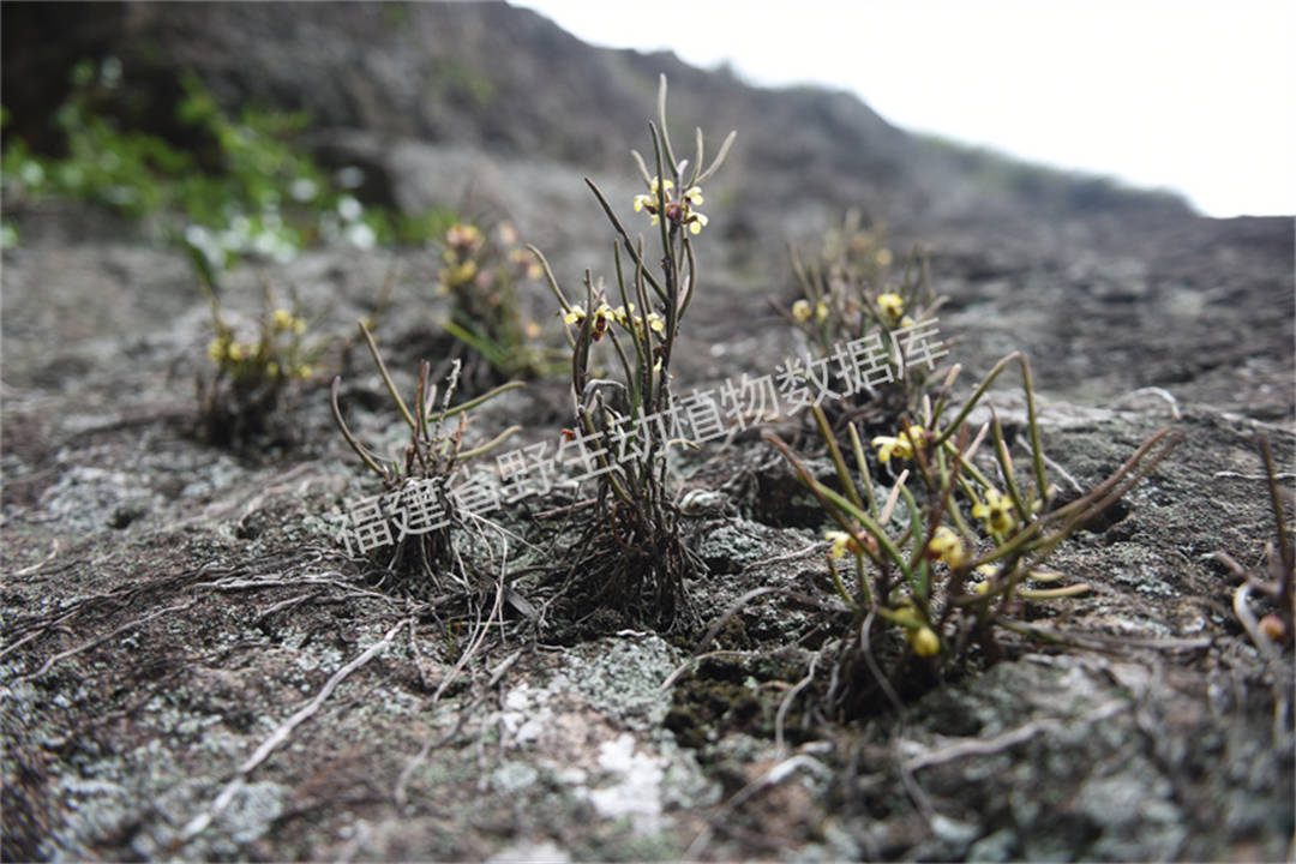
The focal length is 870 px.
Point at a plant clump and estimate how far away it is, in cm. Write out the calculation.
Location: (634, 391)
Edges: (622, 609), (661, 81)
Size in pixels = √((661 - 622)² + (609 - 81)²) = 529 px
True size ≈ 20.7 cm
Distance from the camera = focal length · true size / size in pixels = 870 · 20.7 / 529 = 34.0 cm
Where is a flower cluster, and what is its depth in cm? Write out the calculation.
Location: (616, 316)
Edges: (563, 315), (665, 323)
Size in pixels = √((665 - 563)² + (323 - 315)²) = 102 px
True size ≈ 3.9 cm
Distance from the camera = focal length · true size / size in pixels = 870 · 3.9 / 102 = 33.3 cm
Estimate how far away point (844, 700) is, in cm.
29.2
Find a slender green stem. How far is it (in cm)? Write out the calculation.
Location: (388, 377)
Edges: (359, 322), (414, 429)
Size in pixels = √((414 - 359)² + (429 - 322)²) = 120 px
True size ≈ 5.1 cm
Distance from the camera = focal length · true size / size in pixels = 870 · 5.1 / 120 = 37.0 cm
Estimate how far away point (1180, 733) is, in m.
0.249
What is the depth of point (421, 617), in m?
0.353
